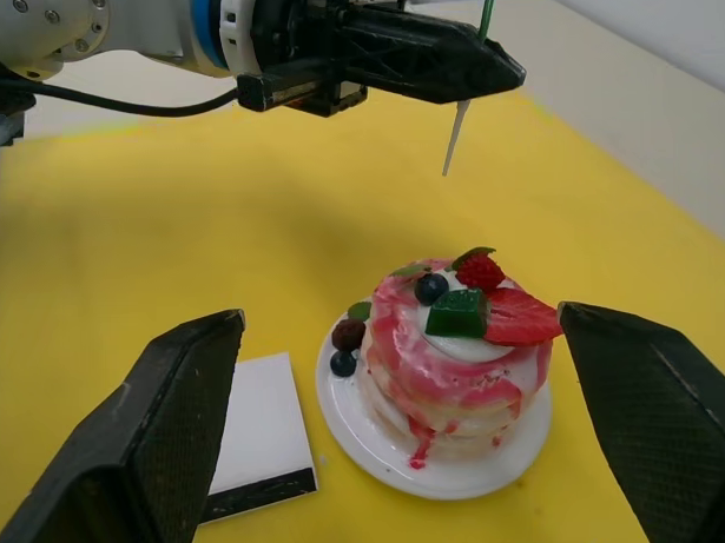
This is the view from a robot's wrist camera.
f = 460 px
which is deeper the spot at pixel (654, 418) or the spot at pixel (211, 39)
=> When the spot at pixel (654, 418) and the spot at pixel (211, 39) are compared by camera distance, the farther is the spot at pixel (211, 39).
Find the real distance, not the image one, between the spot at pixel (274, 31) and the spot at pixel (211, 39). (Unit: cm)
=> The distance of the spot at pixel (274, 31) from the spot at pixel (211, 39) is about 3.6 cm.
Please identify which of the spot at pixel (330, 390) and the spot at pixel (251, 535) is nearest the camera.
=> Between the spot at pixel (251, 535) and the spot at pixel (330, 390), the nearer to the camera turns out to be the spot at pixel (251, 535).
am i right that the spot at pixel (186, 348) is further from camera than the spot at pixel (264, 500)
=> No.
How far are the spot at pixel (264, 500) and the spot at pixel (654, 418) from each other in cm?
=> The vector from the spot at pixel (264, 500) to the spot at pixel (654, 418) has a length of 18.1 cm.
